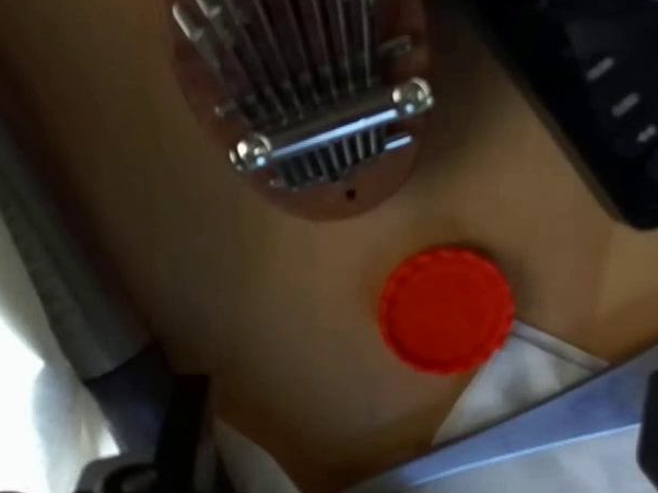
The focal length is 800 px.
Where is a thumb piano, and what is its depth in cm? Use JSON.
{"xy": [298, 67], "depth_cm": 15.4}
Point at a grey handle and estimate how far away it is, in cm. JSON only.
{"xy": [14, 198], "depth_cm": 15.9}
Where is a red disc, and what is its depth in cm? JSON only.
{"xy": [446, 309], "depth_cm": 19.0}
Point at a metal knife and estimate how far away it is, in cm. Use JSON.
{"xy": [561, 411], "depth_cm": 19.8}
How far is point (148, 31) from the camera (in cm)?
17.2
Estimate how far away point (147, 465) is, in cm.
11.9
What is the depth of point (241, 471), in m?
0.187
